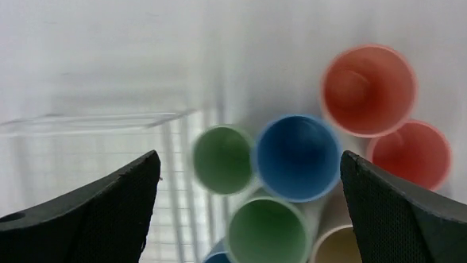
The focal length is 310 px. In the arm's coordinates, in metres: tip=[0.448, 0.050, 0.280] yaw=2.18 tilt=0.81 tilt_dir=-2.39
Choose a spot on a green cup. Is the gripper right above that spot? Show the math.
Green cup: pixel (271, 233)
Where the gripper would land: (274, 124)
Error right in the image ≈ -0.011 m
Error up in the image ≈ -0.150 m
Image right, in the arm's axes = (cos(yaw), sin(yaw)) = (cos(2.18), sin(2.18)) = (-0.572, 0.820)
Image up, in the arm's axes = (-sin(yaw), cos(yaw)) = (-0.820, -0.572)
Move = error right * image right + error up * image up = -0.011 * (-0.572, 0.820) + (-0.150) * (-0.820, -0.572) = (0.129, 0.077) m
Goal = tip + move = (0.448, 0.050) + (0.129, 0.077) = (0.577, 0.127) m
Distance to move = sqrt(0.129^2 + 0.077^2) = 0.150 m
Lined up (within 0.02 m)? 0.150 >= 0.02, so no
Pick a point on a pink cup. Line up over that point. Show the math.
Pink cup: pixel (415, 153)
Where the gripper would land: (274, 124)
Error right in the image ≈ 0.158 m
Error up in the image ≈ -0.039 m
Image right, in the arm's axes = (cos(yaw), sin(yaw)) = (cos(2.18), sin(2.18)) = (-0.572, 0.820)
Image up, in the arm's axes = (-sin(yaw), cos(yaw)) = (-0.820, -0.572)
Move = error right * image right + error up * image up = 0.158 * (-0.572, 0.820) + (-0.039) * (-0.820, -0.572) = (-0.058, 0.152) m
Goal = tip + move = (0.448, 0.050) + (-0.058, 0.152) = (0.390, 0.202) m
Distance to move = sqrt((-0.058)^2 + 0.152^2) = 0.163 m
Lined up to begin with (within 0.02 m)? 0.163 >= 0.02, so no
